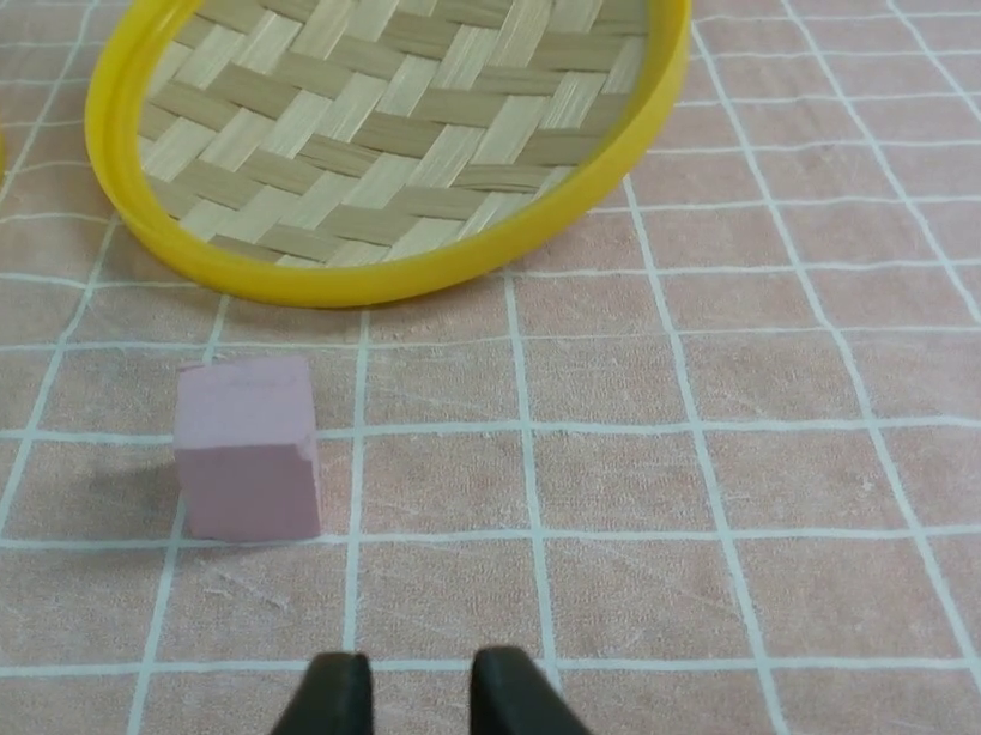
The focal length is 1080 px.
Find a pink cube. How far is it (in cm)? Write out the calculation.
Position in the image: (246, 423)
Endpoints: (239, 360), (252, 541)
Size in pixels = sqrt((252 - 239)^2 + (541 - 360)^2) = 181 px
Real size: about 4.8 cm
Depth = focal length * real size / size in pixels = 1080 * 4.8 / 181 = 28.6 cm
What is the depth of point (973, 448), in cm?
29.8
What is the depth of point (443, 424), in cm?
31.5
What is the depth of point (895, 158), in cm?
41.1
